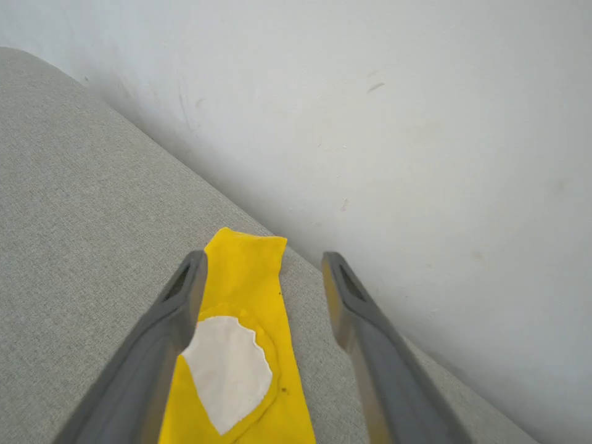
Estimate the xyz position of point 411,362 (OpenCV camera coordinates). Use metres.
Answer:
(0.025, 0.031, 0.070)

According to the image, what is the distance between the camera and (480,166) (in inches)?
9.19

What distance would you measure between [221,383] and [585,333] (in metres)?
0.300

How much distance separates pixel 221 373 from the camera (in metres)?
0.211

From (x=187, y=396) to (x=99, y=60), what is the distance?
1.671 ft

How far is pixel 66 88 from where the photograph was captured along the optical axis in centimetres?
34.7

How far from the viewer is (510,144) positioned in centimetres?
21.3

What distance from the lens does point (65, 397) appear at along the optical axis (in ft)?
0.563

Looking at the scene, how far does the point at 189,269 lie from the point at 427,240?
265 millimetres

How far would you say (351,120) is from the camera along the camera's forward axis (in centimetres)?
27.0

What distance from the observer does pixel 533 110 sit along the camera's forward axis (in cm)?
19.4

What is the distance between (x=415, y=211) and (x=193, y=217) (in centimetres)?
20.8

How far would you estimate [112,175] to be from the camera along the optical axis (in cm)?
28.6

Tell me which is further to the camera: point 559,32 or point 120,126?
point 120,126

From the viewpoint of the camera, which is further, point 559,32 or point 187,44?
point 187,44

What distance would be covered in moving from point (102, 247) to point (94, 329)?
69 millimetres

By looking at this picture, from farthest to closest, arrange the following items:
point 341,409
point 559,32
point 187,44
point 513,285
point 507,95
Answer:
1. point 187,44
2. point 513,285
3. point 341,409
4. point 507,95
5. point 559,32

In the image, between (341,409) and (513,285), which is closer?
(341,409)

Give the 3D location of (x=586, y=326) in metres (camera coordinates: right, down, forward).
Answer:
(0.239, 0.086, 0.264)

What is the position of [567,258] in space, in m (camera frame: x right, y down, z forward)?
(0.200, 0.027, 0.239)

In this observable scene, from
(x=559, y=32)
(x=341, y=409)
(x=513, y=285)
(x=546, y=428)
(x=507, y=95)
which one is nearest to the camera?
(x=559, y=32)

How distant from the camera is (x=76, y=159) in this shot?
28.3 centimetres

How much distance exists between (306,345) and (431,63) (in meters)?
0.223
